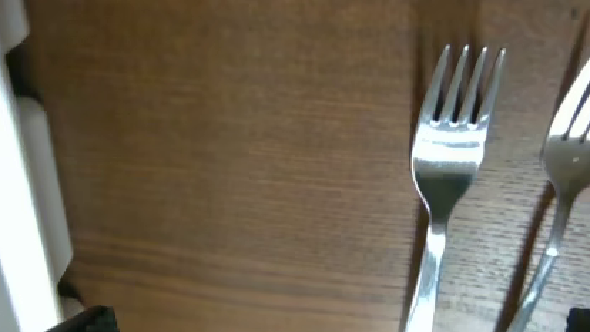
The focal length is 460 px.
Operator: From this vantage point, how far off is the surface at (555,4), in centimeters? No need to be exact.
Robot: approx. 14 centimeters
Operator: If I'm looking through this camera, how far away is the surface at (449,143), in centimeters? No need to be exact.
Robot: approx. 17 centimeters
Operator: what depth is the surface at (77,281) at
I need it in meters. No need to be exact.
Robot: approx. 0.24 meters
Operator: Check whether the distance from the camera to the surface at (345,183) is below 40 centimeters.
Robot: yep
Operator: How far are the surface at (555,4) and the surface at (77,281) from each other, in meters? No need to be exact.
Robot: approx. 0.24 meters
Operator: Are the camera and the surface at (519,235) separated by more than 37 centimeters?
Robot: nope
